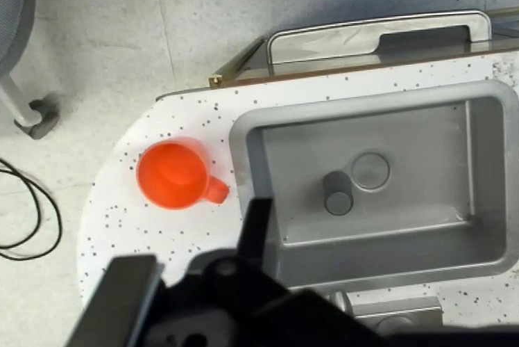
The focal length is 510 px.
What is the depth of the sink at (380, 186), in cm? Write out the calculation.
Actual size ≈ 17.7 cm
Endpoints: (370, 96), (393, 286)
Size in pixels = √((393 − 370)² + (286 − 96)²) = 191 px
Depth = focal length × actual size ÷ size in pixels = 510 × 17.7 ÷ 191 = 47.3 cm
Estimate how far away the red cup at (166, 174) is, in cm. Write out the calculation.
Actual size ≈ 6.0 cm
Endpoints: (136, 178), (209, 169)
Size in pixels = √((209 − 136)² + (178 − 169)²) = 74 px
Depth = focal length × actual size ÷ size in pixels = 510 × 6.0 ÷ 74 = 41.4 cm
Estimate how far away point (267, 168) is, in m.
0.51
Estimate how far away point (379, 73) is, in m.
0.43
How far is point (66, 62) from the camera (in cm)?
96.2
